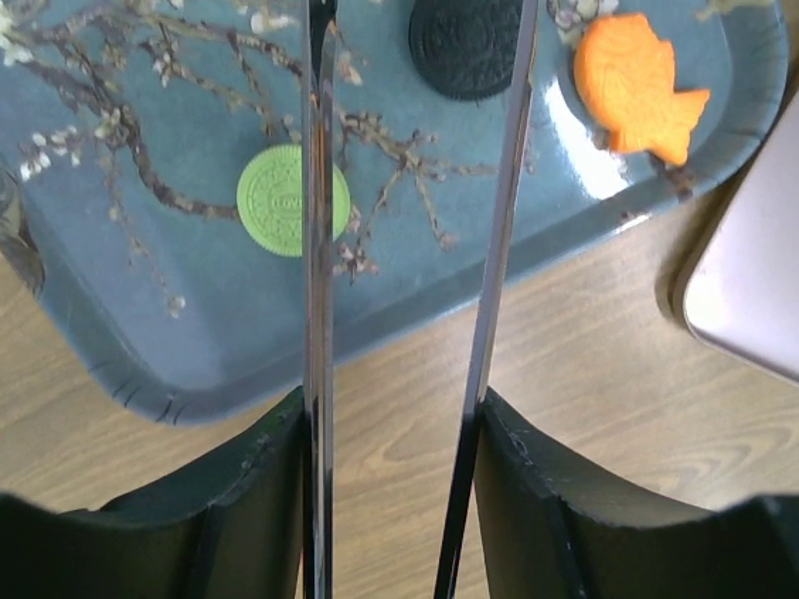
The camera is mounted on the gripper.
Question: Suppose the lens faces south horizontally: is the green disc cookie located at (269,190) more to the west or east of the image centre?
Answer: east

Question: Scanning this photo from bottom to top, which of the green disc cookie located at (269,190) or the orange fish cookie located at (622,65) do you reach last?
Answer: the orange fish cookie

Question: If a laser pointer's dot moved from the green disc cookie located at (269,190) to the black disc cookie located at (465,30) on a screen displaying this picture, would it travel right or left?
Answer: right

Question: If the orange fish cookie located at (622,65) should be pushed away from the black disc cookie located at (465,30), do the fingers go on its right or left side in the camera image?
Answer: left

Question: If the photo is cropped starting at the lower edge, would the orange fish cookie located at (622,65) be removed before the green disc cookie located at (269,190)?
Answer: no

